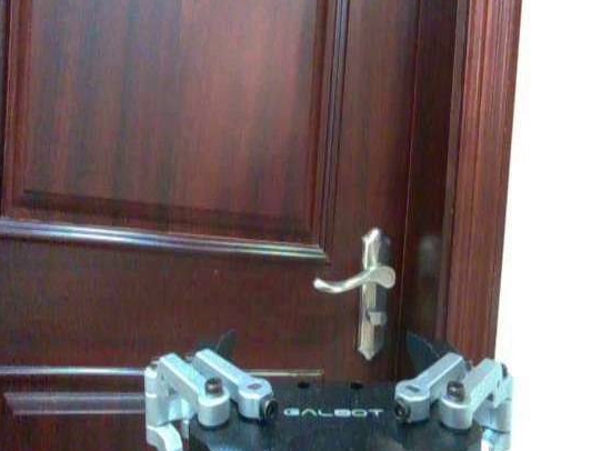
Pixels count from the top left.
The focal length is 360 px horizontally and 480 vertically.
Tell me how far into the scene the point at (202,133) sits, measured from the camera. (Unit: centimetres) Roughly is fine. Format: JSON -> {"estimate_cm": 51}
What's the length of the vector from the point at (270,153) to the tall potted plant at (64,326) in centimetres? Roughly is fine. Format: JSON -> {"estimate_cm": null}
At which pixel can you see the door handle, and how far away, in centimetres? Format: JSON -> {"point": [363, 284], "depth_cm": 53}
